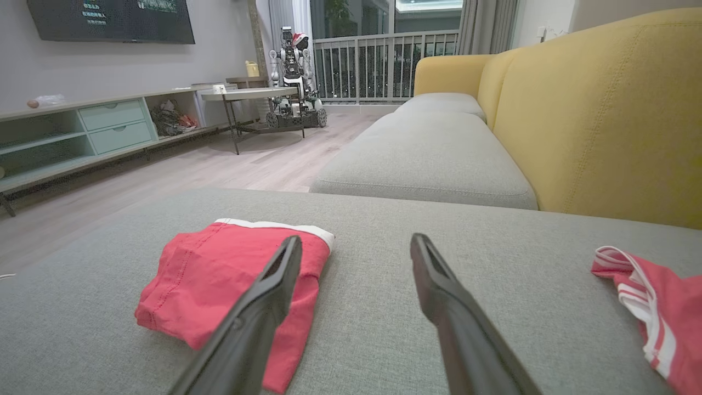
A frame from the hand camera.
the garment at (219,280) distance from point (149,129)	223 cm
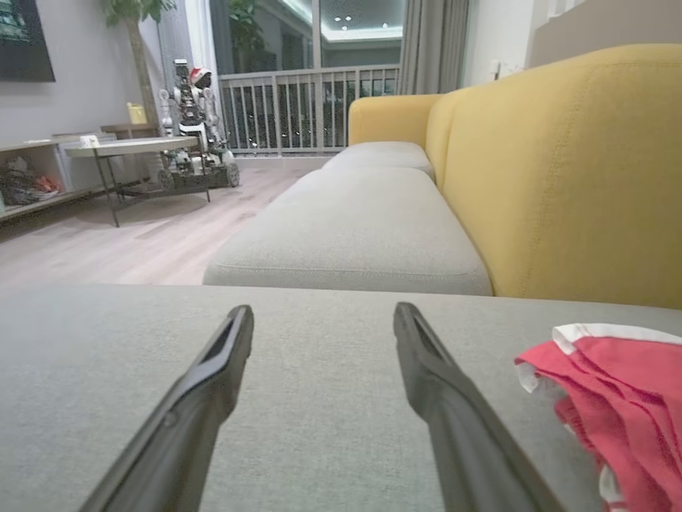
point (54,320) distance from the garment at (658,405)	57 cm
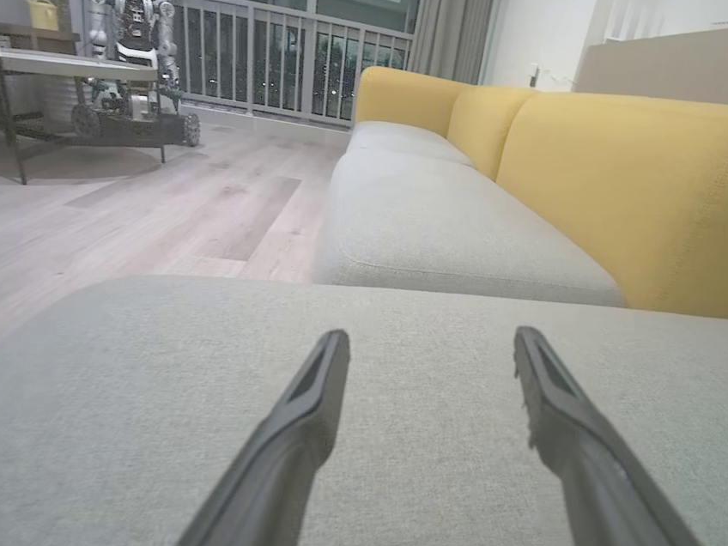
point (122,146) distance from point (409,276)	213 cm
